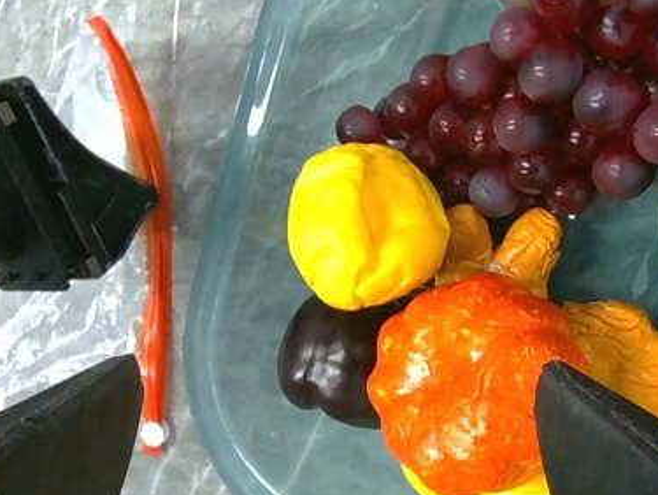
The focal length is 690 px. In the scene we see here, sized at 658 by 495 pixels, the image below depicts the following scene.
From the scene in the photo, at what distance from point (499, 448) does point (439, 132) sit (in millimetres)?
126

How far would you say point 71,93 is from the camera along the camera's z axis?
1.533 ft

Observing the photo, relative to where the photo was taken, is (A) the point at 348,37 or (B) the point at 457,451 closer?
(B) the point at 457,451

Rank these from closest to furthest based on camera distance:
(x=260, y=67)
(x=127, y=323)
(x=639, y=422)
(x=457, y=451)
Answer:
(x=639, y=422)
(x=457, y=451)
(x=260, y=67)
(x=127, y=323)

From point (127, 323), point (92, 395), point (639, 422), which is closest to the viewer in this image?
point (639, 422)

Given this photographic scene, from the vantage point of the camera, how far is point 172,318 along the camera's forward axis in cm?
42.5

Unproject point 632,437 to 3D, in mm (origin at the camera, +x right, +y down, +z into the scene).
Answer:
(43, 27, 94)

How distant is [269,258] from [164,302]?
0.270 feet

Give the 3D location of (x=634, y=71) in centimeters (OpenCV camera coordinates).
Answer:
(9.9, -5.7, 22.2)

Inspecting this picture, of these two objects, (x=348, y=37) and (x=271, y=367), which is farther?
(x=271, y=367)

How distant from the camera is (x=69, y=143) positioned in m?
0.344

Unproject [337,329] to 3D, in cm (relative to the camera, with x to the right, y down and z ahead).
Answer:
(0.4, 3.6, 29.9)

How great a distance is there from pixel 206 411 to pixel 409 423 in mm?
202

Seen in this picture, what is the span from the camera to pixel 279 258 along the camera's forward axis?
0.381 m

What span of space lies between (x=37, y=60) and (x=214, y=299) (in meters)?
0.221

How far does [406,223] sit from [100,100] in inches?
10.90

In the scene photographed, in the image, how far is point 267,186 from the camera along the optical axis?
38.4 cm

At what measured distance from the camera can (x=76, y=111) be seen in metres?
0.466

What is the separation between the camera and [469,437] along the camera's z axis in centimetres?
22.6

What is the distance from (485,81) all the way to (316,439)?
0.212m

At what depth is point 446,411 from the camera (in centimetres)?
23.3

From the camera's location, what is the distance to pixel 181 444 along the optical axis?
1.396 ft

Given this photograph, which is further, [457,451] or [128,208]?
[128,208]
